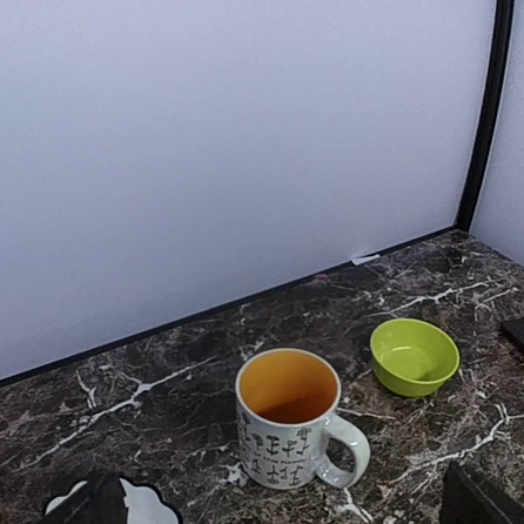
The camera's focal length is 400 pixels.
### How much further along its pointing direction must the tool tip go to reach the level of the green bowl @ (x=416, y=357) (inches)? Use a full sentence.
Moving straight along its axis, the tool tip reaches the level of the green bowl @ (x=416, y=357) after 14.0 inches.

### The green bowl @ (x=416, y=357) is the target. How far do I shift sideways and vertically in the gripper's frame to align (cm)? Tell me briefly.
It's 18.1 centimetres right and 20.3 centimetres down.

